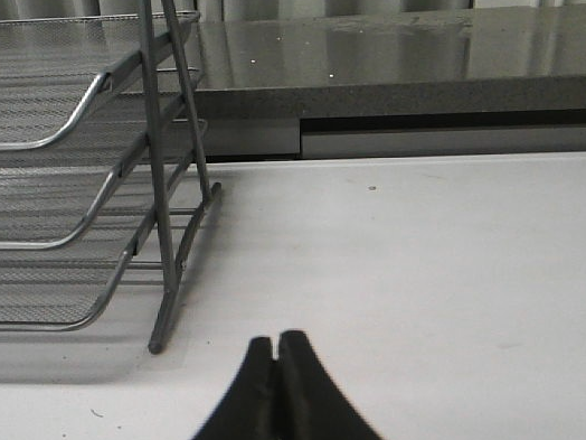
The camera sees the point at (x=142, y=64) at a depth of 38.7 cm.
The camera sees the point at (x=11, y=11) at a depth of 131.6 cm.
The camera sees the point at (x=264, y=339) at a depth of 11.1 cm.
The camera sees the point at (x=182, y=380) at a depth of 36.2 cm.
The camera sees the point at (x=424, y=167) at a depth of 66.3 cm.
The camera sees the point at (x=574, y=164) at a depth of 65.2 cm.
